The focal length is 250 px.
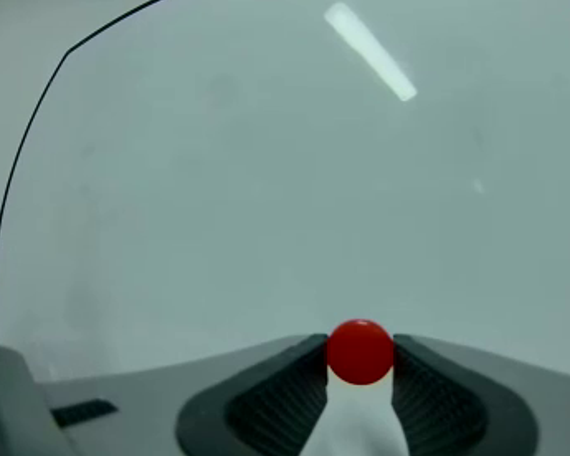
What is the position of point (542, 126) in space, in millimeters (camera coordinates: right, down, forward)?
(214, -88, 128)

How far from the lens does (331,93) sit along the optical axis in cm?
19.9

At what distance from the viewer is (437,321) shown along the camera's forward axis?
0.455 ft

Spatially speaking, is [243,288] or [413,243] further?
[243,288]

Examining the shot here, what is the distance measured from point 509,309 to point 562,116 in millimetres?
189

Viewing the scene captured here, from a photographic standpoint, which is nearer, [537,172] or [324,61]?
[537,172]

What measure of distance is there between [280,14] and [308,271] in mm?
298

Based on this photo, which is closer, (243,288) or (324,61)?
(243,288)

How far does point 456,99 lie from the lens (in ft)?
0.524

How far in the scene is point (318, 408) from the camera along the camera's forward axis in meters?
0.101

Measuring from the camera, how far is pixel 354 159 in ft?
0.589

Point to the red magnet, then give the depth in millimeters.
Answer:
(361, 354), 101 millimeters

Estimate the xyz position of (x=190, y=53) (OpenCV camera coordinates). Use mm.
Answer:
(-130, -210, 277)

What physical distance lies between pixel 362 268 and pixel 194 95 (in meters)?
0.244

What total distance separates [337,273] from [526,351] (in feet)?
0.484

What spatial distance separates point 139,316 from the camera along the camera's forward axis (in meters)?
0.218

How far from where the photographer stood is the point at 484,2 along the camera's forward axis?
0.166m

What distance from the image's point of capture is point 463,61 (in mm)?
163
